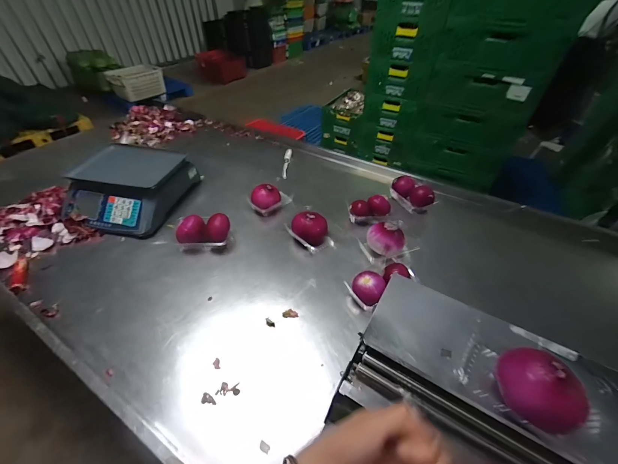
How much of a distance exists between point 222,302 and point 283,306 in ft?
0.536

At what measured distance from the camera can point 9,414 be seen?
1.207 meters

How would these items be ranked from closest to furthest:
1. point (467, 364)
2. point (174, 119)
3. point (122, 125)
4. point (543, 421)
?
1. point (543, 421)
2. point (467, 364)
3. point (122, 125)
4. point (174, 119)

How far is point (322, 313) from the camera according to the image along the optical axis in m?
0.697

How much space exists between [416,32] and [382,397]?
6.439 ft

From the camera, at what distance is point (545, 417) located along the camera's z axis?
35.7 centimetres

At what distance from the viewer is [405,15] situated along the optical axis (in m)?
1.603

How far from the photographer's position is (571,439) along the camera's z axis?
352 mm

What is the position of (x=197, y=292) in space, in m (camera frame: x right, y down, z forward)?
(-0.306, 0.164, 0.740)

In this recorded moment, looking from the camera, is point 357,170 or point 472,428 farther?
point 357,170

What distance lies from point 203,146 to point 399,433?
1.396 metres

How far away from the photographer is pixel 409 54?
5.637ft

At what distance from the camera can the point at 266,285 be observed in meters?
0.760

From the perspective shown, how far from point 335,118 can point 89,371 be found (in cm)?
236.2

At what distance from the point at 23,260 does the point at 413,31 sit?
6.973 feet

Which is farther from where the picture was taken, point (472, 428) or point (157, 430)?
point (157, 430)

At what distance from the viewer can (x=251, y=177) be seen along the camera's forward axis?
111.6 centimetres

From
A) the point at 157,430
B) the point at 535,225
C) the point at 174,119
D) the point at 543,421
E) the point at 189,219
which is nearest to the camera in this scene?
the point at 543,421

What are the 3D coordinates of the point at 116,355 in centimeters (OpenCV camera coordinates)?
(-42.9, 27.5, 60.4)

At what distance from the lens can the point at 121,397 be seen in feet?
1.739

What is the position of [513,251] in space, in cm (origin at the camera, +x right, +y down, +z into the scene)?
(86.8, 8.3, 114.8)

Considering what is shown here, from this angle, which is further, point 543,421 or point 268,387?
point 268,387

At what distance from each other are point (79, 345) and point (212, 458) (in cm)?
39.0
